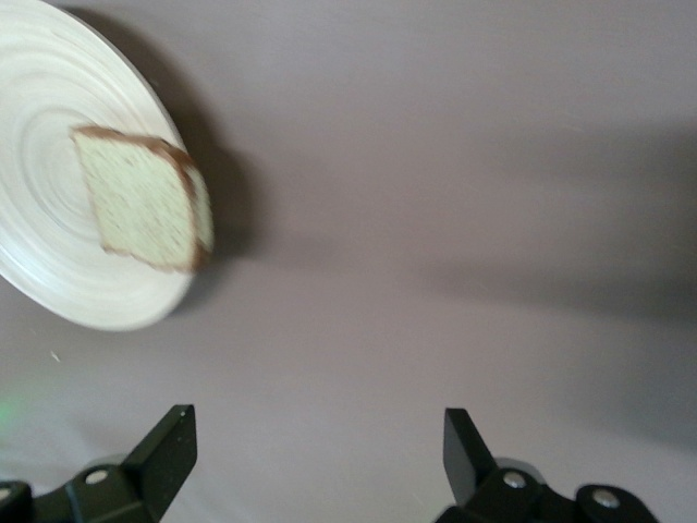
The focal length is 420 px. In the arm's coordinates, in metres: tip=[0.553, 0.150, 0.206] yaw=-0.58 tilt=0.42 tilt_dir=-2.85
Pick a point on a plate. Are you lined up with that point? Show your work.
Plate: at (66, 78)
Where the gripper would land: (406, 233)
Offset right in the image ≈ -0.296 m
Offset up in the image ≈ 0.117 m
Image right, in the arm's axes = (cos(yaw), sin(yaw)) = (cos(-0.58), sin(-0.58)) = (0.836, -0.548)
Image up, in the arm's axes = (-sin(yaw), cos(yaw)) = (0.548, 0.836)
Move = offset right · image right + offset up · image up = -0.296 · (0.836, -0.548) + 0.117 · (0.548, 0.836) = (-0.183, 0.260) m
Target = tip + move = (0.553, 0.150) + (-0.183, 0.260) = (0.370, 0.410) m
Length of the move = √((-0.183)² + 0.260²) = 0.318 m
Lined up (within 0.02 m)? 0.318 ≥ 0.02, so no
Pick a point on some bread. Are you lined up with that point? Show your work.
Bread: at (146, 185)
Where the gripper would land: (406, 233)
Offset right in the image ≈ -0.214 m
Offset up in the image ≈ 0.035 m
Image right, in the arm's axes = (cos(yaw), sin(yaw)) = (cos(-0.58), sin(-0.58)) = (0.836, -0.548)
Image up, in the arm's axes = (-sin(yaw), cos(yaw)) = (0.548, 0.836)
Move = offset right · image right + offset up · image up = -0.214 · (0.836, -0.548) + 0.035 · (0.548, 0.836) = (-0.160, 0.147) m
Target = tip + move = (0.553, 0.150) + (-0.160, 0.147) = (0.393, 0.297) m
Length of the move = √((-0.160)² + 0.147²) = 0.217 m
Lined up (within 0.02 m)? 0.217 ≥ 0.02, so no
